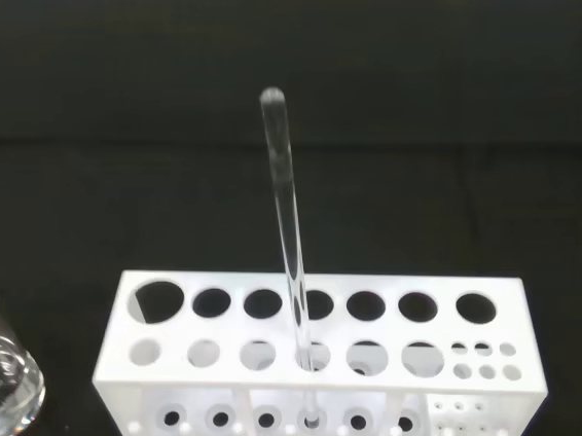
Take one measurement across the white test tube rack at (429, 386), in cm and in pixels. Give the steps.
Physical span ~ 22.5 cm
Edges: (94, 382), (545, 382)
Span in pixels = 545 - 94 = 451 px
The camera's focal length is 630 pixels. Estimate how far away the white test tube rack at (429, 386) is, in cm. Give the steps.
Distance = focal length * physical span / span in pixels = 630 * 22.5 / 451 = 31.4 cm
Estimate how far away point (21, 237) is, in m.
0.491
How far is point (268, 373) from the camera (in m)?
0.317
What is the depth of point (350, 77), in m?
0.616
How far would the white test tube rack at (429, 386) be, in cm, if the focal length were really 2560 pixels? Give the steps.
Distance = focal length * physical span / span in pixels = 2560 * 22.5 / 451 = 127.7 cm
